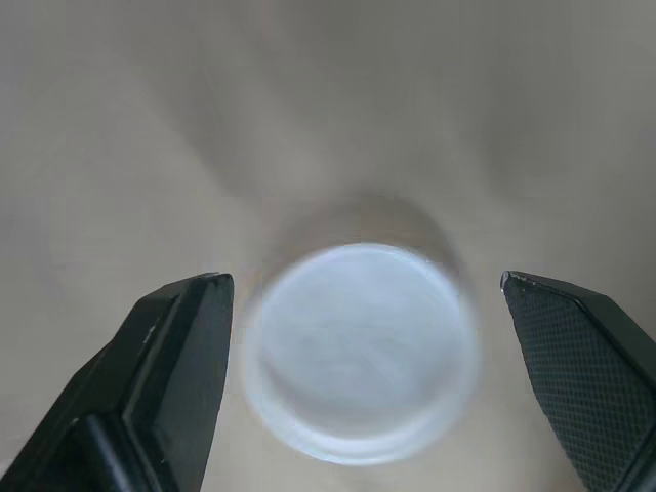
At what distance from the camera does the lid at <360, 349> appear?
13.9 cm.
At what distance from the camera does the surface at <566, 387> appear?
7.5 cm.
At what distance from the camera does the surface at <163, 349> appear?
6.2 cm.
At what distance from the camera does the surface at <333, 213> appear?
13.4 cm.
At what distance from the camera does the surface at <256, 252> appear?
13.4 cm.
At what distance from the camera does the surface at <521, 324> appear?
9.4 cm.
